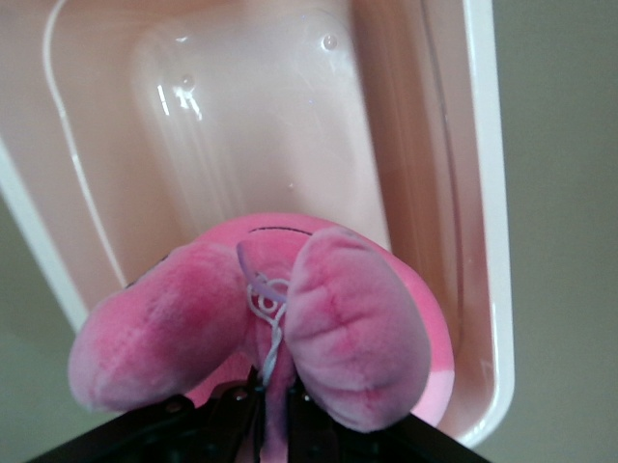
Operator: How far from the camera would you say point (x=584, y=212) is? Tell me briefly.
Robot: Roughly 0.326 metres from the viewpoint.
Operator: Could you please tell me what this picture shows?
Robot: A black gripper is holding a pink plush toy over an empty, pale plastic bin.
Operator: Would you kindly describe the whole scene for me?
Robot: Seen from above, a soft pink plush toy with two rounded, paler parts is held in a black gripper at the bottom of the view. A white string and a purple strip lie between those parts. Behind it is a glossy, pale pinkish plastic bin with nothing in it, resting on a plain grey-green surface.
Operator: Estimate the distance between the camera and the box near (x=479, y=193). Tell me briefly.
Robot: It's about 0.184 metres away.
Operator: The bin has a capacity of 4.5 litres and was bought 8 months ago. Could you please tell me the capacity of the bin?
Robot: 4.5 litres
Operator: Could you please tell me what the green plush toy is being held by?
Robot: The plush is pink; a black gripper holds it.
Operator: What is the depth value of point (x=484, y=68)? Tell me briefly.
Robot: Its depth is about 0.162 metres.
